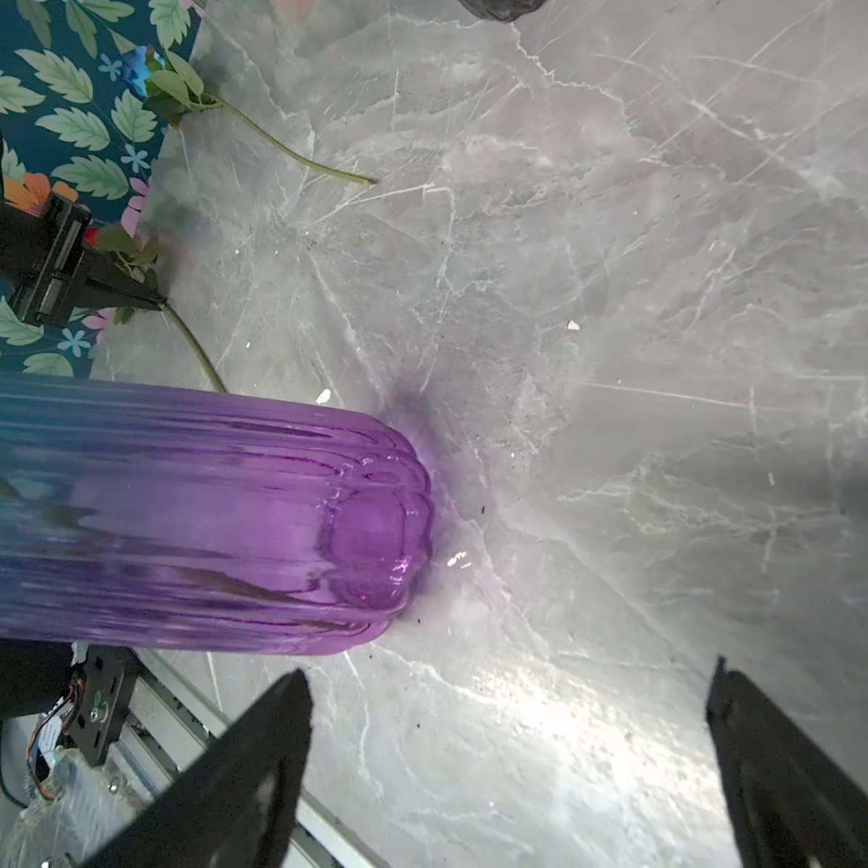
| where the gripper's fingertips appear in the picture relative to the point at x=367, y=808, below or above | above |
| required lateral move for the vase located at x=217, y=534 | left |
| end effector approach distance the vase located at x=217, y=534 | 7.5 centimeters |
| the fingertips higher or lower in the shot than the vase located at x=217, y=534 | lower |
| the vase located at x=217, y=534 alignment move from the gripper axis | left 10.1 centimeters / down 2.2 centimeters |
